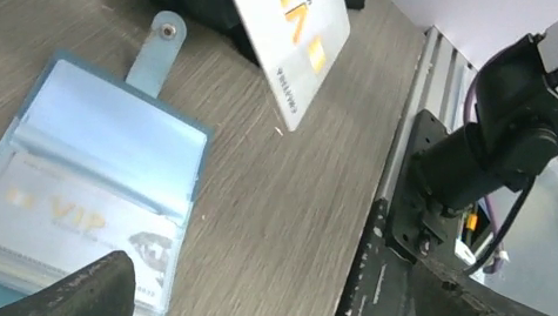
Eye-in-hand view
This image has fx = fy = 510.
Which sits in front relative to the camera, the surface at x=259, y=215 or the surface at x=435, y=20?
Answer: the surface at x=259, y=215
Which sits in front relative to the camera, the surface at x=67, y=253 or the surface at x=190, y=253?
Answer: the surface at x=67, y=253
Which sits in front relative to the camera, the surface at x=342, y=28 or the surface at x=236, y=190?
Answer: the surface at x=342, y=28
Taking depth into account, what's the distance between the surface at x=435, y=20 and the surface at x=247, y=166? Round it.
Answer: 46 cm
